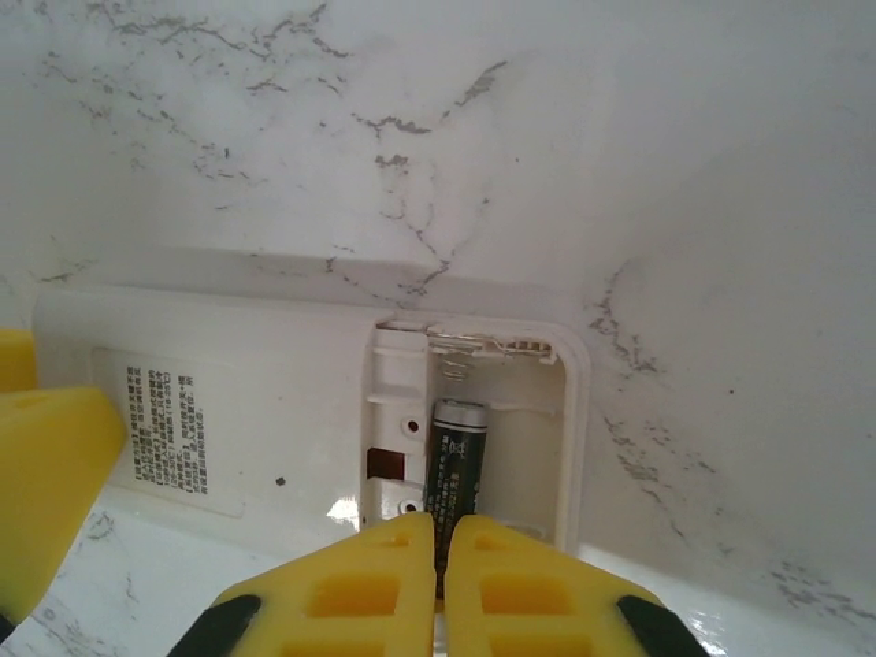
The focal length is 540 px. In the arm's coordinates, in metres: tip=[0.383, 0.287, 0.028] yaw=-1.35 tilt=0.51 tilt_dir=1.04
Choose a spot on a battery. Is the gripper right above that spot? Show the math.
Battery: pixel (457, 431)
Going straight down, the gripper lands at: (467, 511)
Error right in the picture ≈ 0.002 m
Error up in the picture ≈ 0.019 m
Picture right, in the arm's axes = (cos(yaw), sin(yaw)) = (cos(-1.35), sin(-1.35)) = (0.219, -0.976)
Picture up, in the arm's axes = (-sin(yaw), cos(yaw)) = (0.976, 0.219)
Move = error right × picture right + error up × picture up = 0.002 × (0.219, -0.976) + 0.019 × (0.976, 0.219) = (0.019, 0.002) m
New position = tip + move = (0.383, 0.287) + (0.019, 0.002) = (0.402, 0.289) m
Length of the move = √(0.019² + 0.002²) = 0.019 m
Lined up (within 0.02 m)? 0.019 < 0.02, so yes
